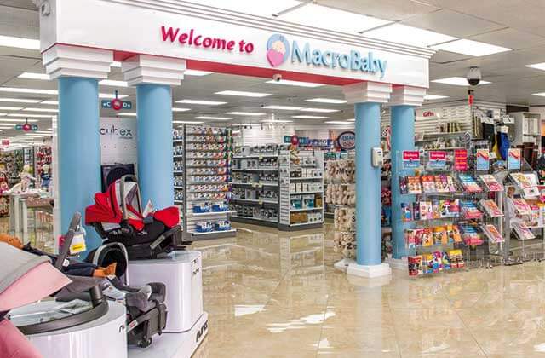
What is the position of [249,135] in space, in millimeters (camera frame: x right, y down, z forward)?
(-926, -1800, 21031)

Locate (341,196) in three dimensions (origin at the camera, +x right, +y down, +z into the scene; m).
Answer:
(1.05, 0.26, 7.73)

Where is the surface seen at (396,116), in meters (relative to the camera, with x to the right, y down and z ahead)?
(1.85, -0.93, 7.64)

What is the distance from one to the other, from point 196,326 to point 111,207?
1285 millimetres

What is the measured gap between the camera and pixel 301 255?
30.0 feet

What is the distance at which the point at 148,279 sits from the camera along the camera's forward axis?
4289 mm

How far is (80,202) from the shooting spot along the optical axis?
457 cm

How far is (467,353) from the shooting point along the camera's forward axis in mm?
4305

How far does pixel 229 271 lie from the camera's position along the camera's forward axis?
778cm

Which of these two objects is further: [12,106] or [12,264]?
[12,106]

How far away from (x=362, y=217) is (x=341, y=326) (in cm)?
236

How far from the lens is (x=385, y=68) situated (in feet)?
23.4

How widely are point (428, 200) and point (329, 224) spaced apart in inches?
239

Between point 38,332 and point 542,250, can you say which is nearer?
point 38,332

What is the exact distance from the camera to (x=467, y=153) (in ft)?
26.0

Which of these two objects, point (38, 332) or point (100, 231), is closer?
point (38, 332)

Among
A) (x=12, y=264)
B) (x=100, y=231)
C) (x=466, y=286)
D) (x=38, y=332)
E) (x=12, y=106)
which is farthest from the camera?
(x=12, y=106)

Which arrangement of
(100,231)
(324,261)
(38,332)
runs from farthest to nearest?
(324,261) > (100,231) > (38,332)

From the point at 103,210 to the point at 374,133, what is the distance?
13.6 ft

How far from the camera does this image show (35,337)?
2.33m

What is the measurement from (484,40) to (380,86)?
170 centimetres

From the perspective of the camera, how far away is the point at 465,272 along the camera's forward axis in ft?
24.6

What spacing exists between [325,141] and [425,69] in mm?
12226
